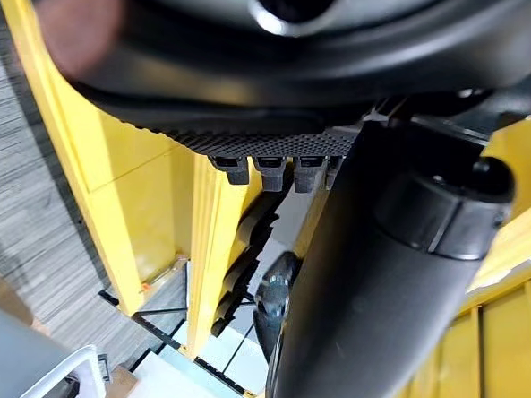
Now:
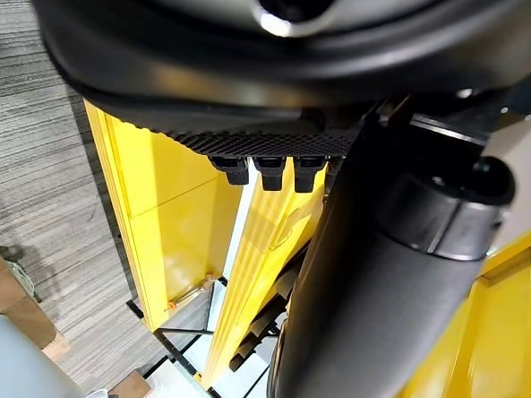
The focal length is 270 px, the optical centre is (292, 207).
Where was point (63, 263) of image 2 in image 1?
[27, 253]
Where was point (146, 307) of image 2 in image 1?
[120, 293]
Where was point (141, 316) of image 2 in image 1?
[116, 304]
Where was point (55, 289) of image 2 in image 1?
[23, 281]
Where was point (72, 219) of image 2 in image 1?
[28, 205]
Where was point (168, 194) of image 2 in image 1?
[124, 167]
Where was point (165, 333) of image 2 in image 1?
[143, 316]
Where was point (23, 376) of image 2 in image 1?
[7, 342]
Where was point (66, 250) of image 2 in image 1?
[28, 239]
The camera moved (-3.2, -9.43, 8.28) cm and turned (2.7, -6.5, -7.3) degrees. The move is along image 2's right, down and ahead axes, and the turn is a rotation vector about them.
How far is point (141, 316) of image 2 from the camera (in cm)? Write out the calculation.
In image 1: (116, 304)
Lens distortion: small
Corrected for the turn = (116, 304) rotated by (-2.7, 6.5, 7.3) degrees = (144, 291)
Disparity in y = 291 - 316 = -25 px
Pixels from centre = 291 - 207 = 84 px
Depth = (focal length · move down - pixels from centre · move ahead) / disparity = (270 · (-9.43) - 84 · 8.28) / (-25) = (-2546.1 - 695.52) / (-25) = -3241.62 / (-25) = 129.7 cm
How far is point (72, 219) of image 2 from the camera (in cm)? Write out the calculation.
In image 1: (28, 205)
Lens distortion: small
Corrected for the turn = (28, 205) rotated by (-2.7, 6.5, 7.3) degrees = (84, 189)
Disparity in y = 189 - 219 = -30 px
Pixels from centre = 189 - 207 = -18 px
Depth = (focal length · move down - pixels from centre · move ahead) / disparity = (270 · (-9.43) - (-18) · 8.28) / (-30) = (-2546.1 - (-149.04)) / (-30) = -2397.06 / (-30) = 79.9 cm
